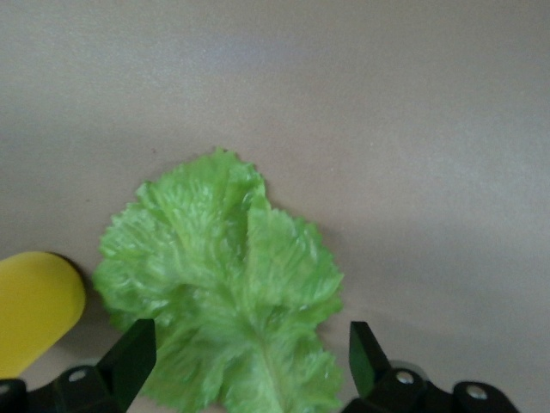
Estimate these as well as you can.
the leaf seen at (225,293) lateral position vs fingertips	15 millimeters to the left
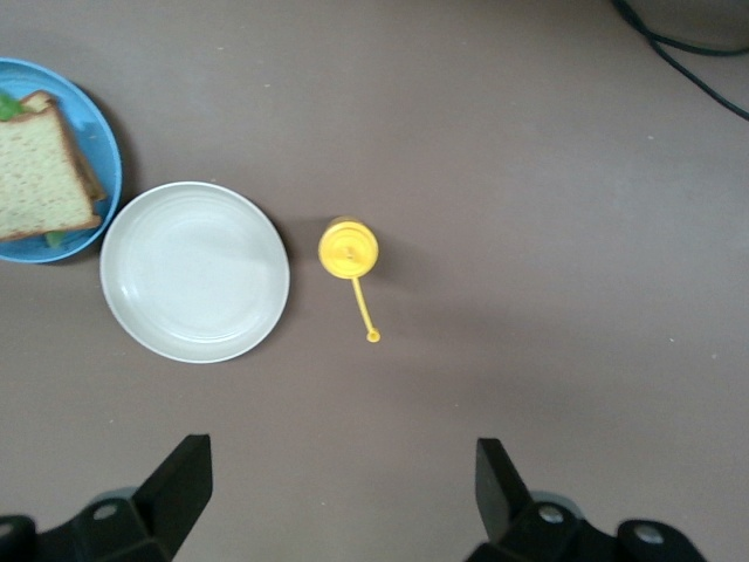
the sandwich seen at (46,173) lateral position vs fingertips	308 millimeters to the left
